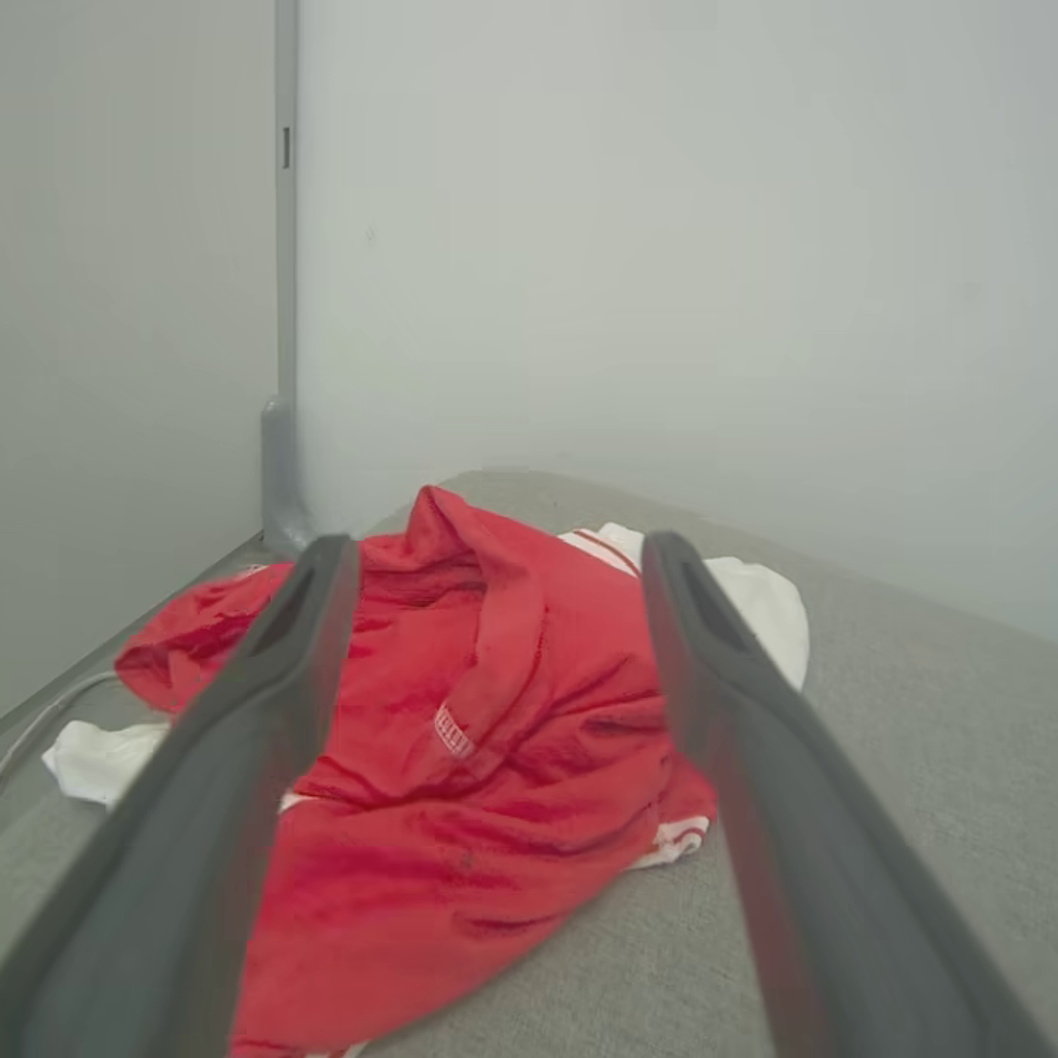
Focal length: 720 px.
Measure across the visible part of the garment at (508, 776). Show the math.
True size ≈ 19.1 cm
Endpoints: (440, 1007), (577, 548)
Size in pixels = √((577 − 440)² + (1007 − 548)²) = 479 px
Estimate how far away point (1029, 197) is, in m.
0.472
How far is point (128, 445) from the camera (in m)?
0.649
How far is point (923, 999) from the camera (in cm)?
4.9
